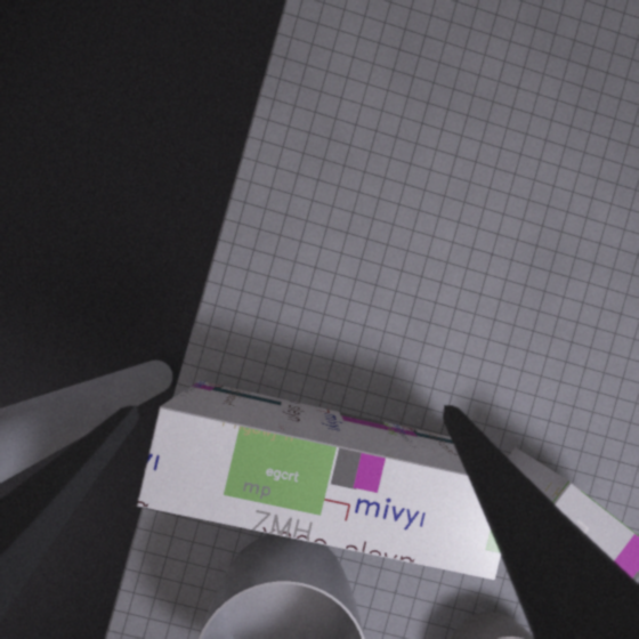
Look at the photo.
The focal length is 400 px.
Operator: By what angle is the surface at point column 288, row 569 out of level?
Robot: 89 degrees
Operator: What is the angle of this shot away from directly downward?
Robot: 3 degrees
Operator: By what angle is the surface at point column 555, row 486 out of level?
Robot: 90 degrees
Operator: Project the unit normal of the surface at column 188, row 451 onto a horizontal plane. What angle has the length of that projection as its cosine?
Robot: 90 degrees
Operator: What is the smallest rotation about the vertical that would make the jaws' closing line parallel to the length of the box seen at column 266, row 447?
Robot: 14 degrees
